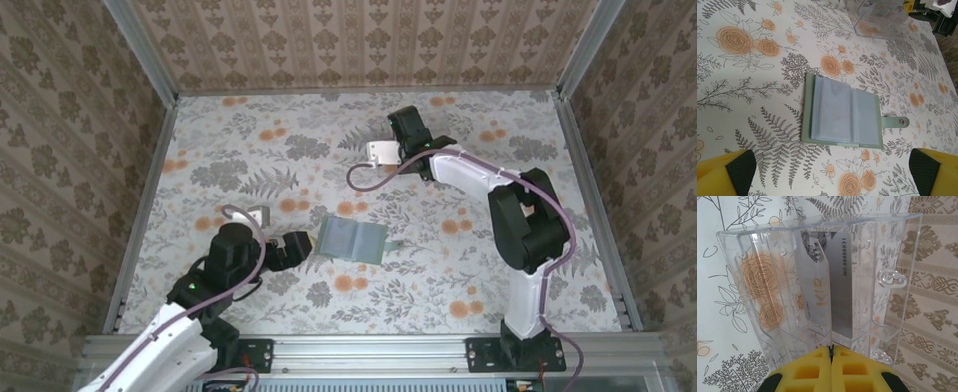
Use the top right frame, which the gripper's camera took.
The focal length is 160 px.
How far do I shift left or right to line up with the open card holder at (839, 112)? 1.5 centimetres to the right.
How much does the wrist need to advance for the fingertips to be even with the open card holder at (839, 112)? About 14.3 centimetres.
